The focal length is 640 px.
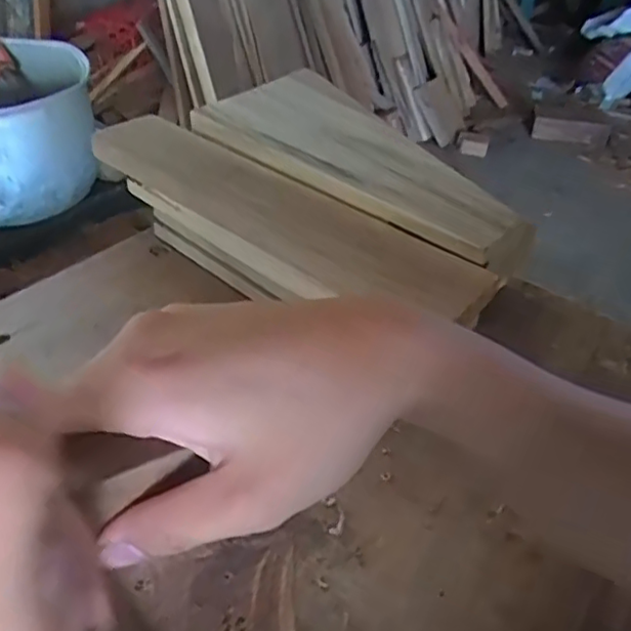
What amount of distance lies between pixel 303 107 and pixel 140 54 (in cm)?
217.9

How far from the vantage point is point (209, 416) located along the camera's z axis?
0.641 ft

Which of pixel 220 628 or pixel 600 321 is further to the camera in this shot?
pixel 600 321

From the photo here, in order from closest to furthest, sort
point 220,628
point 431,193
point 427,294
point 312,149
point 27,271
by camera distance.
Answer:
1. point 220,628
2. point 427,294
3. point 431,193
4. point 312,149
5. point 27,271

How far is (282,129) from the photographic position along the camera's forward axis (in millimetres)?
589

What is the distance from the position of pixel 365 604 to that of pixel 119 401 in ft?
0.744

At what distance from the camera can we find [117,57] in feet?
8.624

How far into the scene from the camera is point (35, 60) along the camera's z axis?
2.668 ft

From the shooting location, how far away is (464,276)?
1.438 feet

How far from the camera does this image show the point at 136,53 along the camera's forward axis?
2563 mm

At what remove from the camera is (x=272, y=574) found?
28.0 centimetres

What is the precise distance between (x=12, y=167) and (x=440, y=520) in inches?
22.40

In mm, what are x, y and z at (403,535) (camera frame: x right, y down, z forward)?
(53, 134, 392)

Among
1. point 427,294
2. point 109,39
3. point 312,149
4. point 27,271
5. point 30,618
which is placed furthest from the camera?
point 109,39

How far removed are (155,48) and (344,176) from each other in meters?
2.264

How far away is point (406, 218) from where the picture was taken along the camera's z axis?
0.480 meters

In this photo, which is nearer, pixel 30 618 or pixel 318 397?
pixel 30 618

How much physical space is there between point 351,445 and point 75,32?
2805 millimetres

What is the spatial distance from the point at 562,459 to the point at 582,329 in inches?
12.38

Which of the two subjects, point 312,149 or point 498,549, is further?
point 312,149

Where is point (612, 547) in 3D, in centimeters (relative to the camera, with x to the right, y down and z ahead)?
(13.1, 10.2, 28.4)

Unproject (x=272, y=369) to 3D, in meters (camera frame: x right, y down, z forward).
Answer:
(-0.013, 0.017, 0.198)

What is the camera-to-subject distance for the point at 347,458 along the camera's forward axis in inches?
8.20
